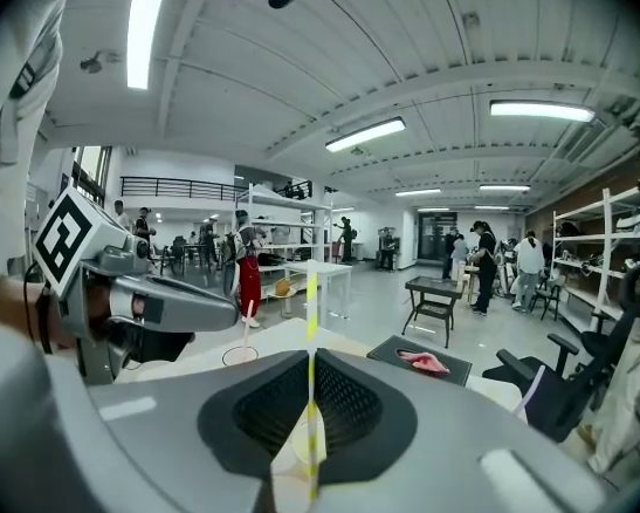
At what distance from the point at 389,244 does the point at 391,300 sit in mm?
2783

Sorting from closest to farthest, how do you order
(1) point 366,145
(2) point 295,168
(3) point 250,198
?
(3) point 250,198, (1) point 366,145, (2) point 295,168

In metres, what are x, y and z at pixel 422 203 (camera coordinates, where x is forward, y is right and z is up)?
(5.202, 3.304, 1.733)

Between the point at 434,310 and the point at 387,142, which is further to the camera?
the point at 387,142

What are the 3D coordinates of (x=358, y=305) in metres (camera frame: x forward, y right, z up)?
(2.986, 0.675, -0.841)

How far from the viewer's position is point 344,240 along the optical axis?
530.6 cm

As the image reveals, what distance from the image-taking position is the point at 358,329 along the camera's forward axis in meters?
2.137

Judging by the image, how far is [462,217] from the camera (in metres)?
4.697

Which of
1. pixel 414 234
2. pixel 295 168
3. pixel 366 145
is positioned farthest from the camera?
pixel 414 234

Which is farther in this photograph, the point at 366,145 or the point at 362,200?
the point at 362,200

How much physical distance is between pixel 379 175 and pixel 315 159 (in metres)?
1.787

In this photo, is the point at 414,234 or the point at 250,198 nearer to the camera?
the point at 250,198

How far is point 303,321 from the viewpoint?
0.702 meters

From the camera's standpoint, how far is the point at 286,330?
2.036 feet

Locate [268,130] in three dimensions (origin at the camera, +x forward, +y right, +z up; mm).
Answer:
(2516, -819, 2063)

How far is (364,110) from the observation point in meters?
1.792

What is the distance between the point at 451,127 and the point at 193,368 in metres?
3.673

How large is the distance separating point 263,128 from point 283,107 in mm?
609

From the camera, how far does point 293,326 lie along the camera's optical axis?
65.9 centimetres

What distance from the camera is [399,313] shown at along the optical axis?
2571mm

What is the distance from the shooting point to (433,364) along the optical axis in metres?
0.278

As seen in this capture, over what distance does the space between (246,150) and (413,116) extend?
9.627 ft

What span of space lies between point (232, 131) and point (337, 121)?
5.637 ft
